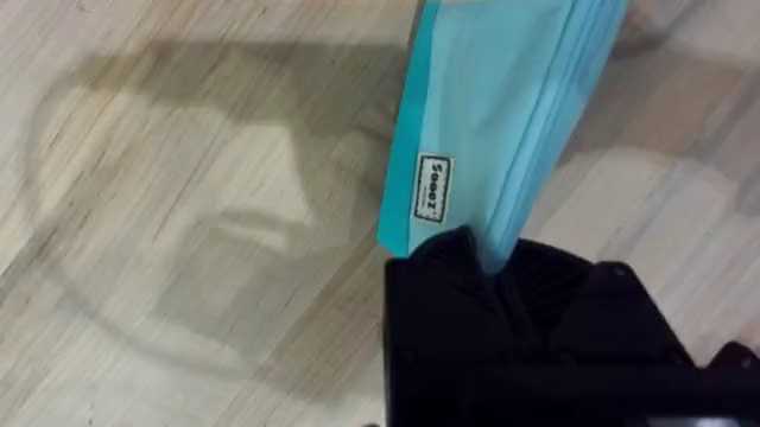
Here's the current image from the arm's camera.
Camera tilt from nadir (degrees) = 18
